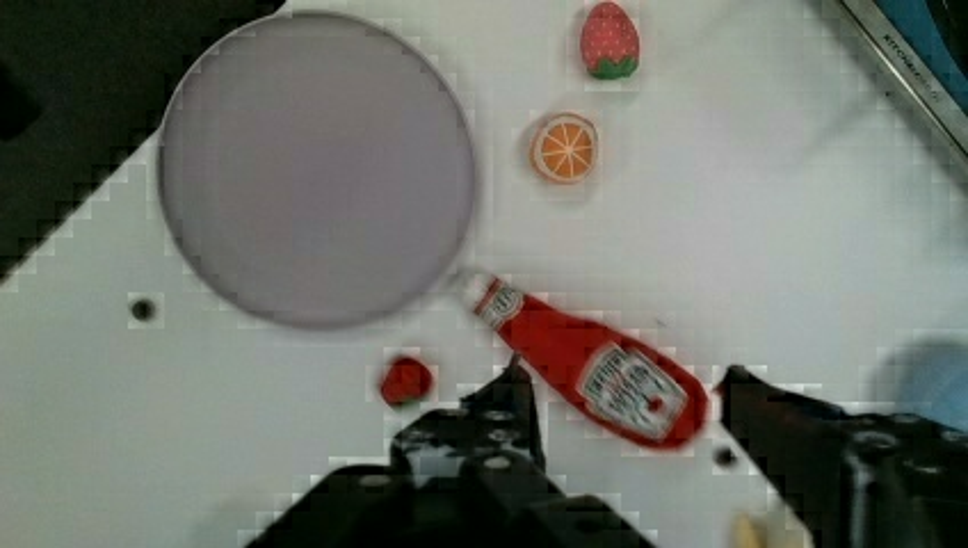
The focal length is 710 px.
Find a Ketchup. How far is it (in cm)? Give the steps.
Location: (587, 361)
Edges: (476, 311), (704, 426)
Size in pixels = sqrt((704 - 476)^2 + (426 - 311)^2) = 255 px
Physical size ≈ 19.2 cm
Distance from the camera = focal length * physical size / size in pixels = 710 * 19.2 / 255 = 53.5 cm
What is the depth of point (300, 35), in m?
0.544
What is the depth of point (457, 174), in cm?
56.2
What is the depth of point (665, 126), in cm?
58.3
